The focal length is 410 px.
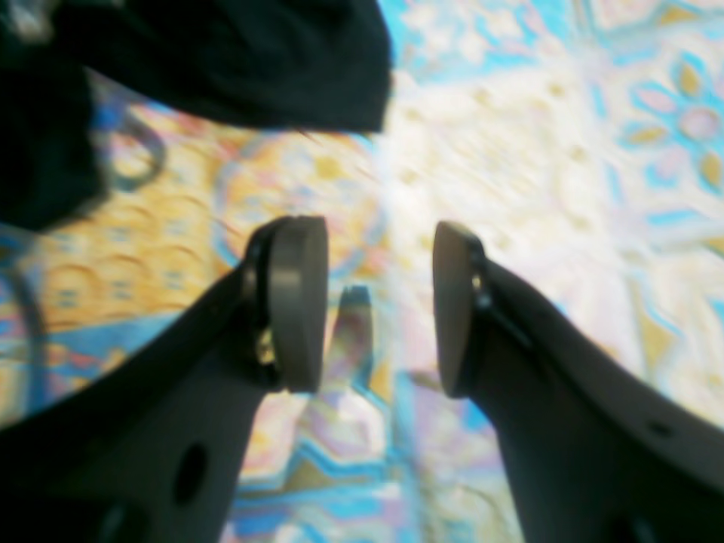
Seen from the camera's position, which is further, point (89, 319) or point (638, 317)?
point (89, 319)

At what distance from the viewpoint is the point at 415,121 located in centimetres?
19.1

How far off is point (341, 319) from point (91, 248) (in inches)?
5.25

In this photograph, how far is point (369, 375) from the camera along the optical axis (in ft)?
0.568

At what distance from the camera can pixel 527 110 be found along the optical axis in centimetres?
18.3

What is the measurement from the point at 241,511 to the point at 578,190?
7.65 inches

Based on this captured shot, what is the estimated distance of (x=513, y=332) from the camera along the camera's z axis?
7.5 cm

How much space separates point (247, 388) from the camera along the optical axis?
0.286 feet

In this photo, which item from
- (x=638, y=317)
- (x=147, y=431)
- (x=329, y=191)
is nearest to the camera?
(x=147, y=431)

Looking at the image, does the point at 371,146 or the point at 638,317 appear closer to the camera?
the point at 638,317

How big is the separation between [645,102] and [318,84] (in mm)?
147

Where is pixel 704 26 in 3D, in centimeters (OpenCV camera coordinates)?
(15.1, -10.8, 17.6)

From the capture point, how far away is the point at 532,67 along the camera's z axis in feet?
0.610

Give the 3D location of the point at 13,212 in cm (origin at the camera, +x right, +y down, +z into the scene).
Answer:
(-17.8, -3.0, 21.4)

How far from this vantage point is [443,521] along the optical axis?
0.157m

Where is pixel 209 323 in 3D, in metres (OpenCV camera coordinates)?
(-0.029, 0.010, 0.078)

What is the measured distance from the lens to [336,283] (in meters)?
0.183

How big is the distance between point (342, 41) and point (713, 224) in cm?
18.2

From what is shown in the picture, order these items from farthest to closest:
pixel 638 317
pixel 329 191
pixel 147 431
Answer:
pixel 329 191, pixel 638 317, pixel 147 431

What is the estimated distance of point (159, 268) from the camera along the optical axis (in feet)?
0.658

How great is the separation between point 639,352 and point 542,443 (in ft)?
0.380

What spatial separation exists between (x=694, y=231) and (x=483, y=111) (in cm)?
9.9
